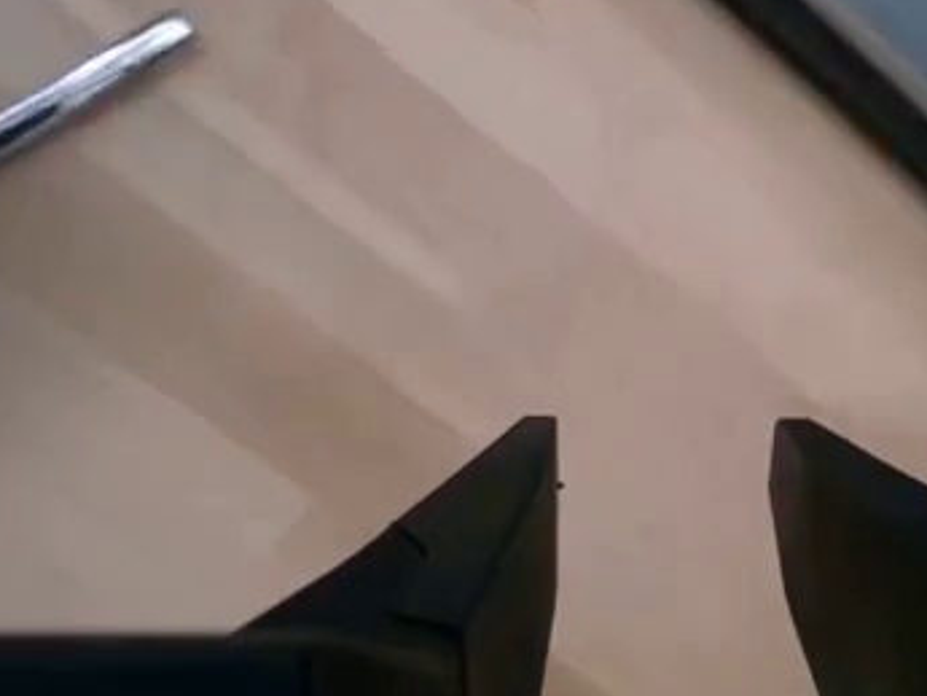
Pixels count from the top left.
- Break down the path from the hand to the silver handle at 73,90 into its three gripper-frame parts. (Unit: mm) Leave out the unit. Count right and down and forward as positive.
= [-186, -25, 206]
